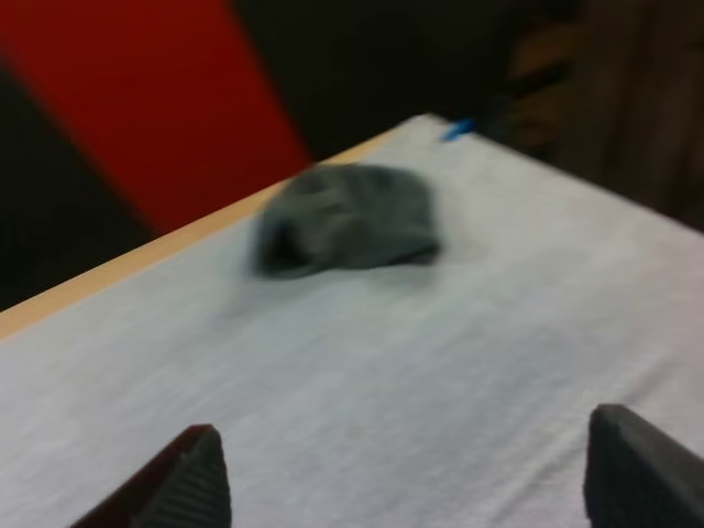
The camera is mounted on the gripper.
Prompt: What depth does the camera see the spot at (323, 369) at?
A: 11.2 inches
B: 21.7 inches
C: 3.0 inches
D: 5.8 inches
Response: B

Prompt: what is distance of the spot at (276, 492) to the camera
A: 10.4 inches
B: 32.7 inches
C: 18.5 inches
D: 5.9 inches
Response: C

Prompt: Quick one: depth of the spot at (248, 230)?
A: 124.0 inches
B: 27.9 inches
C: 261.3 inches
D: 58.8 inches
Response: B

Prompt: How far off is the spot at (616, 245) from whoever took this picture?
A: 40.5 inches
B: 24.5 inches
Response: B

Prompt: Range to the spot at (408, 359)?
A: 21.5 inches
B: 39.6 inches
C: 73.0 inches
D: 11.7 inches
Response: A

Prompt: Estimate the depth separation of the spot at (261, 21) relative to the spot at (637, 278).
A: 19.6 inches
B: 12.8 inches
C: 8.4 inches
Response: B

